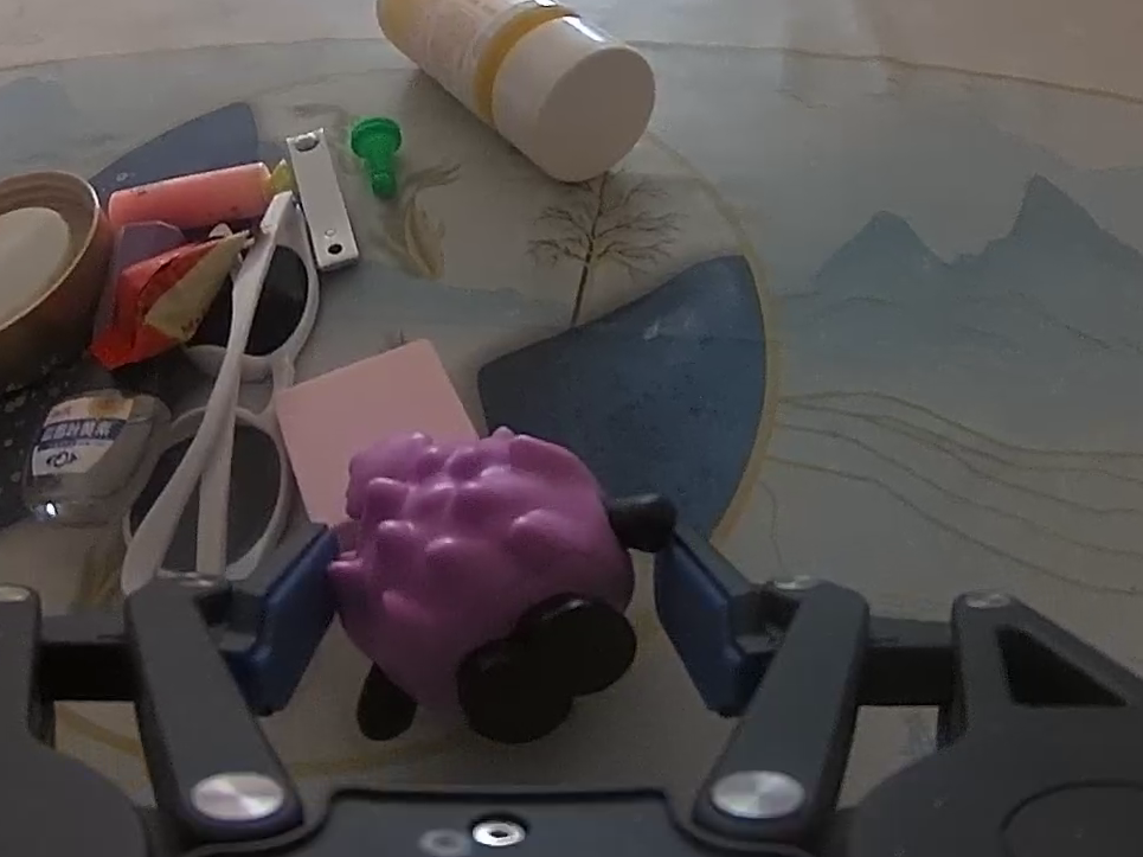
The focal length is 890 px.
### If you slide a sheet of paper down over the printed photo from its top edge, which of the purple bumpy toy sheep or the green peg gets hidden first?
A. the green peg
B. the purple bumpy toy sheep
A

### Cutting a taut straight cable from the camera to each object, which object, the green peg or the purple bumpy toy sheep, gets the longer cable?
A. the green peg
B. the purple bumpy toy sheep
A

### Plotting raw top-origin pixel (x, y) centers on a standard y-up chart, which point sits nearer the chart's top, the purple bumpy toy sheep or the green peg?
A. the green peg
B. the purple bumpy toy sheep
B

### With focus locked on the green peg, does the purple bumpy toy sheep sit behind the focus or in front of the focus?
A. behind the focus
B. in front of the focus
B

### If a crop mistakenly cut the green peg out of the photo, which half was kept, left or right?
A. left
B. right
B

